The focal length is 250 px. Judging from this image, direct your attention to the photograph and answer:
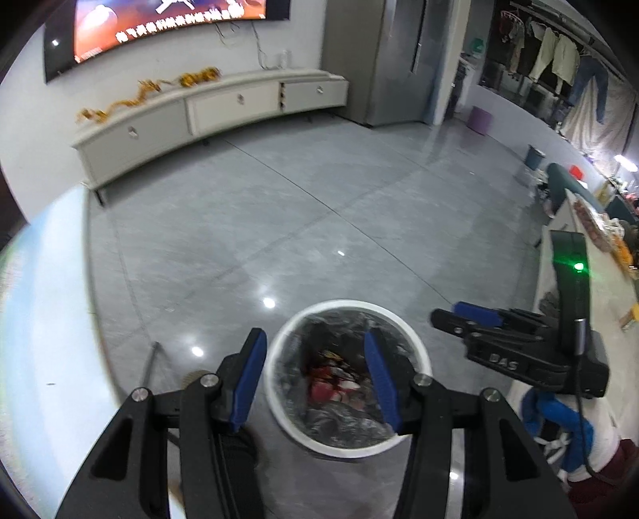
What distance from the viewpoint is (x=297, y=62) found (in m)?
1.38

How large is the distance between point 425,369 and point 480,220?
42.22 inches

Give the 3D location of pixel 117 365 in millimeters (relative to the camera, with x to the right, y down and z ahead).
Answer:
(-570, 279, 489)

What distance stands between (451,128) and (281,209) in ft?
8.29

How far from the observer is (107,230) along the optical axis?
2.618 ft

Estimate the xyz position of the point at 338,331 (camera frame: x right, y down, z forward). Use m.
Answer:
(0.034, 0.095, 0.365)

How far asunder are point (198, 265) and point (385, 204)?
0.78m

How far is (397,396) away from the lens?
75 mm

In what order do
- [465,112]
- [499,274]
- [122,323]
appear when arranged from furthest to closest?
[465,112] → [499,274] → [122,323]

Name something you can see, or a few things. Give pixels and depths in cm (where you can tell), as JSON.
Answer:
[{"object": "glass-topped table", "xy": [43, 319]}, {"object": "round white bin", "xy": [423, 361], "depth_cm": 33.5}]

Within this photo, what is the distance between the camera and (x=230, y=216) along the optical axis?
88.2 cm

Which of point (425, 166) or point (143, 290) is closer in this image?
point (143, 290)

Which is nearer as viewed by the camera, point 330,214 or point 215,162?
point 330,214

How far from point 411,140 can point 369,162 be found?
2.243 feet

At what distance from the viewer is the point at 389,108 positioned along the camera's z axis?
158.4cm

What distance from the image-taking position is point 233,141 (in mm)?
1306

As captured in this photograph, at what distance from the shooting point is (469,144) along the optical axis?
1920 mm

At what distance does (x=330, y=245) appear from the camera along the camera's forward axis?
82.8 cm
